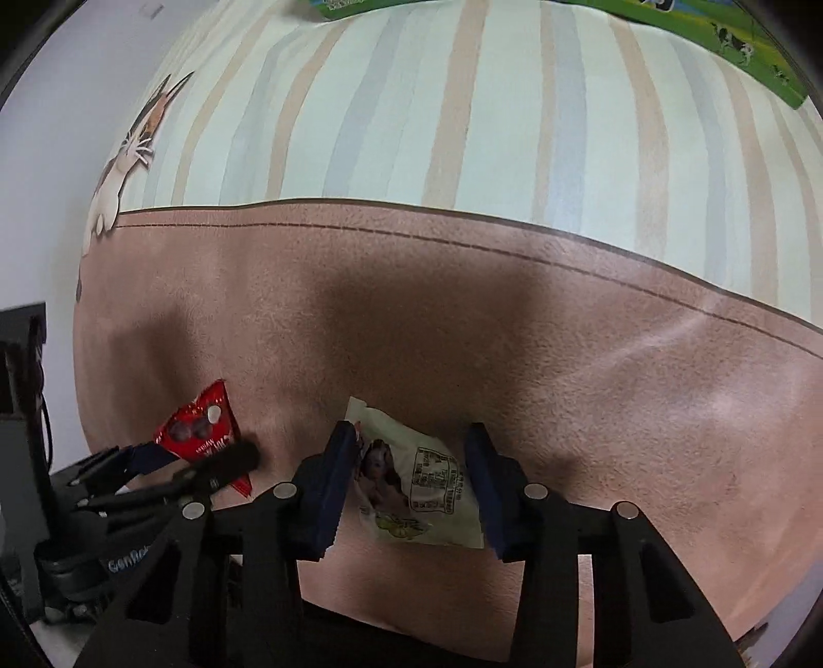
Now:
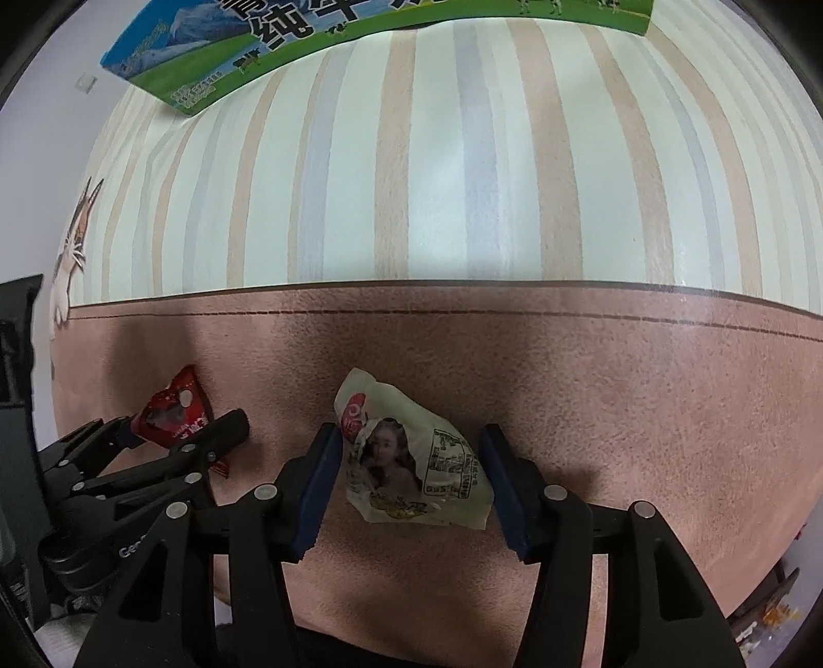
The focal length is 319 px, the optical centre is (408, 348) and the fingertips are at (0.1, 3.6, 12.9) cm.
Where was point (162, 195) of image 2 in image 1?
[298, 84]
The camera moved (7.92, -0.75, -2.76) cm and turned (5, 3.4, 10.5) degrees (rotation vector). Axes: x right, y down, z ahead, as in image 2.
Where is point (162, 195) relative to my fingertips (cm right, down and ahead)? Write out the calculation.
In image 1: (298, 84)
Lens distortion: too large to triangulate
Estimated depth ≈ 14.8 cm
Right of the camera ≈ -16.7 cm
Down from the camera ≈ -10.4 cm
Offset = (right, down, depth) − fingertips = (-16.7, -10.4, 14.8) − (0.1, 3.6, 12.9) = (-16.8, -14.0, 1.9) cm
Would the fingertips close on that exact spot? no
